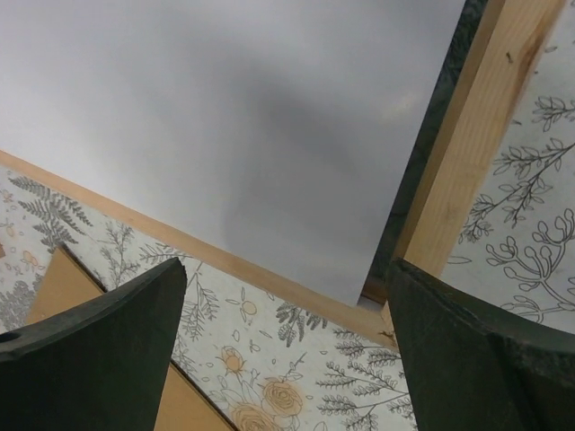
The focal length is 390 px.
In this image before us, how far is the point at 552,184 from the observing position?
0.139 meters

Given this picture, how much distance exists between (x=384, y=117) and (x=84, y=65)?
166 mm

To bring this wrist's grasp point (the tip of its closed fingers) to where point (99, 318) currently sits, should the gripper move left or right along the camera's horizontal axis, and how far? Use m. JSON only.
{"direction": "left", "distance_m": 0.041}

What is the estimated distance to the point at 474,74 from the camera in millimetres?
122

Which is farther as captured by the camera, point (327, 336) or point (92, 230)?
point (92, 230)

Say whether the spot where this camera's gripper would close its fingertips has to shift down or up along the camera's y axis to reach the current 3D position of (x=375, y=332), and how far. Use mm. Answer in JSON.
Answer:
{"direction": "down", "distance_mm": 31}

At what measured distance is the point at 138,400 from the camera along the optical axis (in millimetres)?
103

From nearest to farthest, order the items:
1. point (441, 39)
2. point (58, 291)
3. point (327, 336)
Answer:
point (441, 39), point (327, 336), point (58, 291)

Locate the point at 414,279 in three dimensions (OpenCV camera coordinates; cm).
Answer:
(3.8, 1.9, 11.6)

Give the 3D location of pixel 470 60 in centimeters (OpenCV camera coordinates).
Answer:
(6.0, -5.1, 12.7)

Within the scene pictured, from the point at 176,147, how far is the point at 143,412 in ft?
0.445

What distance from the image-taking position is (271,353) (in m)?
0.229

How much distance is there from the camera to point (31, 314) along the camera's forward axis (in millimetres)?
329

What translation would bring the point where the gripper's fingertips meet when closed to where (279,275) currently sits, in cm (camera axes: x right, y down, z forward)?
(-0.2, 0.8, 3.2)

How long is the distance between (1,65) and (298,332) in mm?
246

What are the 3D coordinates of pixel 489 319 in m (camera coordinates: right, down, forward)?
(0.044, 0.023, 0.085)

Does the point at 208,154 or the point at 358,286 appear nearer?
the point at 358,286

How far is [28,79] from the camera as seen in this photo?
0.235m

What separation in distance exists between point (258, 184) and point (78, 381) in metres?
0.130

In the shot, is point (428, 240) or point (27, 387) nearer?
point (27, 387)

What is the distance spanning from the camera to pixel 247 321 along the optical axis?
0.750 feet

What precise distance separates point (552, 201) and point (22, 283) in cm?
37.8

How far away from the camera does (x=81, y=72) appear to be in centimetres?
21.5

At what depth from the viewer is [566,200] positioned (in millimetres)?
139

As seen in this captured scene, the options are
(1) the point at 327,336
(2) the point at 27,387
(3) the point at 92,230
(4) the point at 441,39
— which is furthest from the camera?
(3) the point at 92,230

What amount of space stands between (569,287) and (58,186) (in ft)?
0.852

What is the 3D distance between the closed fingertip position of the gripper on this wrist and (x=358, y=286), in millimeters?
38
